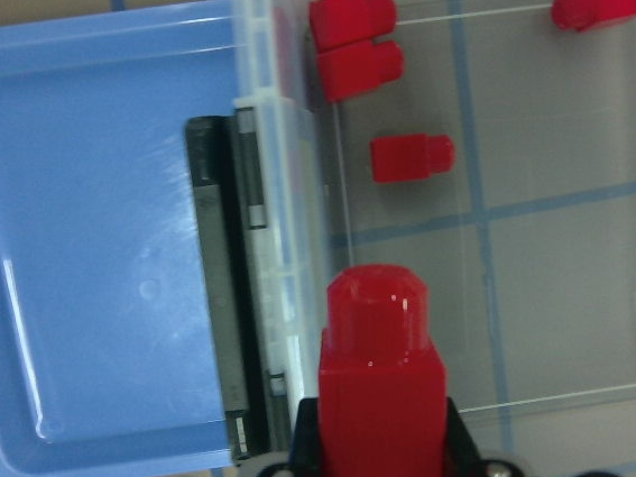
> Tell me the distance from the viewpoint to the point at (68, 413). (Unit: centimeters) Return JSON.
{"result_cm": 41.1}
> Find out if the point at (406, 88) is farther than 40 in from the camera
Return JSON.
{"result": false}
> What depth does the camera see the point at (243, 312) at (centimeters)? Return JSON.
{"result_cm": 25.4}
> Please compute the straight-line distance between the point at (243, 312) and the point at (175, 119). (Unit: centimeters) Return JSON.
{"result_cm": 19.0}
